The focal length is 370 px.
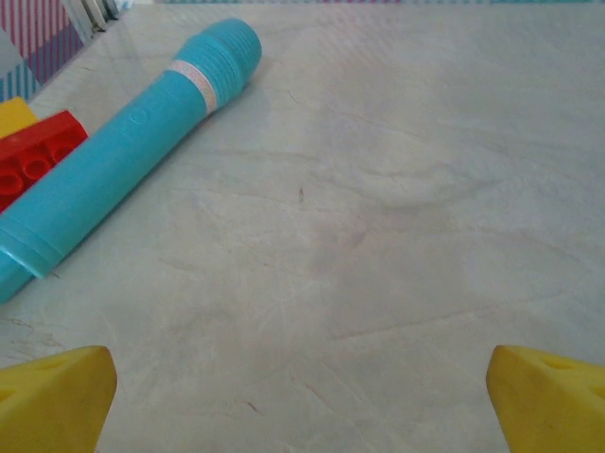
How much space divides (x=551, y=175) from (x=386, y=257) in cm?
10.9

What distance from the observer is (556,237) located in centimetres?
17.5

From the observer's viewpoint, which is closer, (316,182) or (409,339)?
(409,339)

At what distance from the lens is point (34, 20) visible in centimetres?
36.7

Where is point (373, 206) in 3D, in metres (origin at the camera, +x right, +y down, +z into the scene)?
(0.040, -0.011, 0.195)

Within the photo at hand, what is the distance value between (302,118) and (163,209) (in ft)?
0.36

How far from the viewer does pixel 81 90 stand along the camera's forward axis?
0.29m

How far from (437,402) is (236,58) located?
221mm

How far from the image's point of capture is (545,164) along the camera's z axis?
0.21 metres

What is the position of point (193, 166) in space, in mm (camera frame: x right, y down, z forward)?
(-62, -37, 223)

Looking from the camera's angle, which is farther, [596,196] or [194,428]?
[596,196]

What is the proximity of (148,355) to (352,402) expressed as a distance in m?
0.08

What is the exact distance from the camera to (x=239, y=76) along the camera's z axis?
243mm

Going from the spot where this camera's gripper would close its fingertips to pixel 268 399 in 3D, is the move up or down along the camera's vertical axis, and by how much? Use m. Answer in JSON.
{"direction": "down", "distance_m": 0.029}

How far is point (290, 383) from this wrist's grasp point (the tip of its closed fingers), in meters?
0.05

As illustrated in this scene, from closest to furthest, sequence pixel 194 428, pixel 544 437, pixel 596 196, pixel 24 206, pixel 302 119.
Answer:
pixel 544 437 → pixel 194 428 → pixel 24 206 → pixel 596 196 → pixel 302 119

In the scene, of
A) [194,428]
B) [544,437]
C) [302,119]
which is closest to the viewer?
[544,437]

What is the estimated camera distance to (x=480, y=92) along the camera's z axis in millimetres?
253

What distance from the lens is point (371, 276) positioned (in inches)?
6.63

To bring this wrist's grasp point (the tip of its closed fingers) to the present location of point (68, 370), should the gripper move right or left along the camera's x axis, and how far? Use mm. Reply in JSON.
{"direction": "left", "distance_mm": 49}

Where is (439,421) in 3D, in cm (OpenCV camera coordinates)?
(5.0, 6.9, 13.0)

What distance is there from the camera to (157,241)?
0.620 feet

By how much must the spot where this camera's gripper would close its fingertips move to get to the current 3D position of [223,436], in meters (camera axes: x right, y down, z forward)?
(-0.027, 0.039, 0.039)

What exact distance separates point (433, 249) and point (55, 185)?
18.1cm

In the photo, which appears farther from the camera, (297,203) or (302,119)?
(302,119)

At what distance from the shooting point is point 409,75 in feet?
0.89
